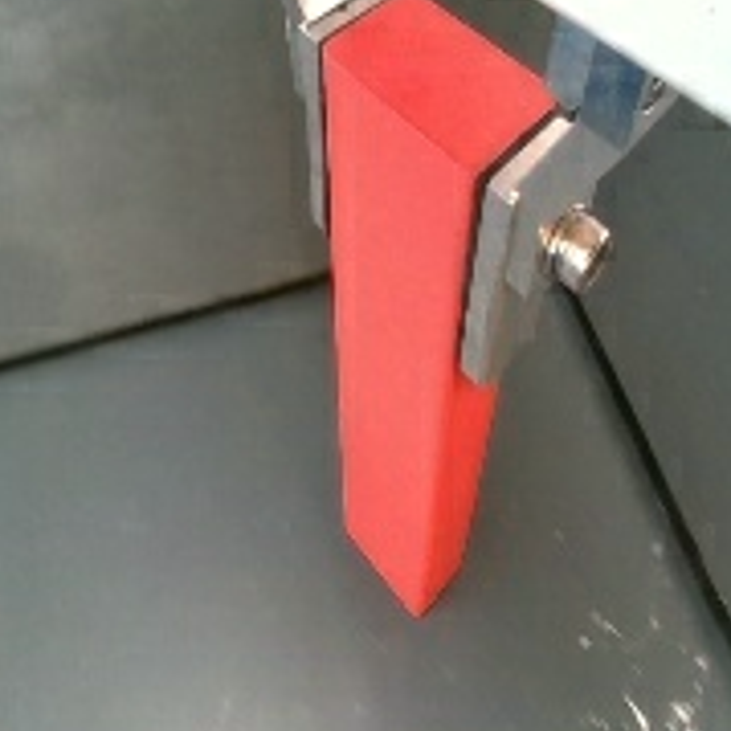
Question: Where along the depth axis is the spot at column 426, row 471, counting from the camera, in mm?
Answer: Looks like 170 mm.

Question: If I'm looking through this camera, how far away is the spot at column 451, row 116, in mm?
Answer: About 117 mm.

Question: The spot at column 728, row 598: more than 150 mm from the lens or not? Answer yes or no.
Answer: Yes

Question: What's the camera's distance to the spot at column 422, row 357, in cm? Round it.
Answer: I'd say 15 cm.

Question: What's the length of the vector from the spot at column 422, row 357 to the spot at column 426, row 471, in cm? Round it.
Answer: Around 3 cm, point to point.

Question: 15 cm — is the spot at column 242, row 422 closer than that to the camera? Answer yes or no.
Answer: No

